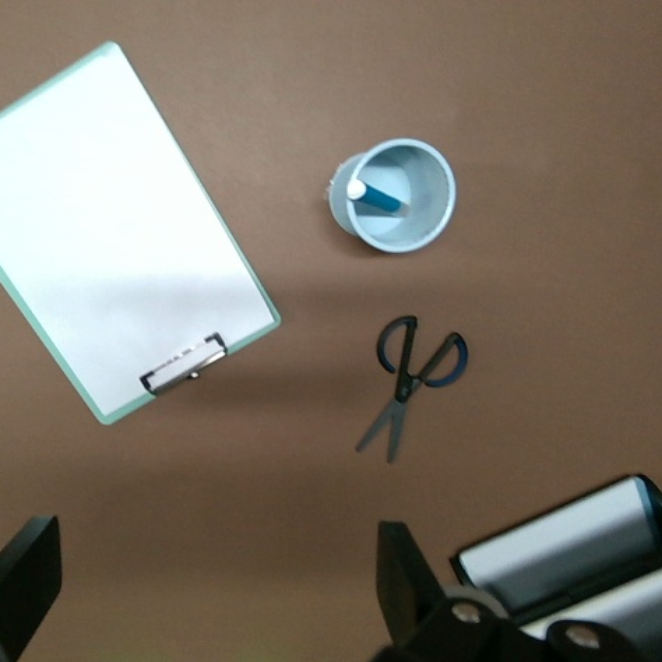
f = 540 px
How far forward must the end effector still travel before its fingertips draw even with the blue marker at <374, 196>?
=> That'd be 30.6 cm.
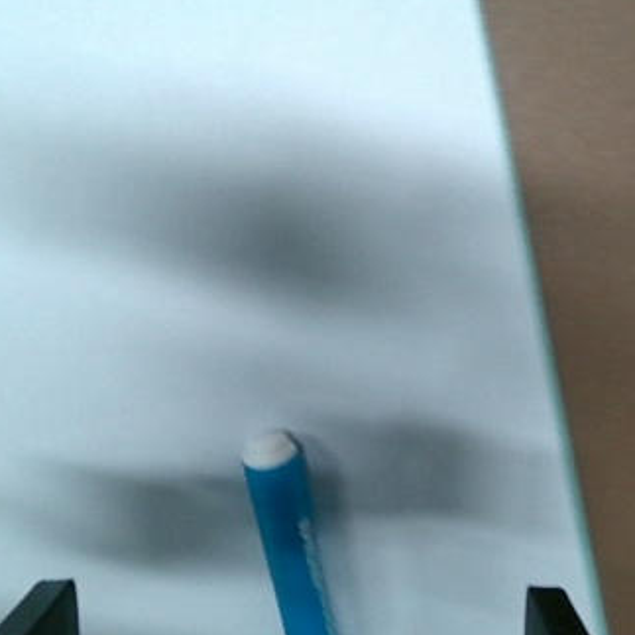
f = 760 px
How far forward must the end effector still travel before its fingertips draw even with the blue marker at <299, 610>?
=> That'd be 5.4 cm.
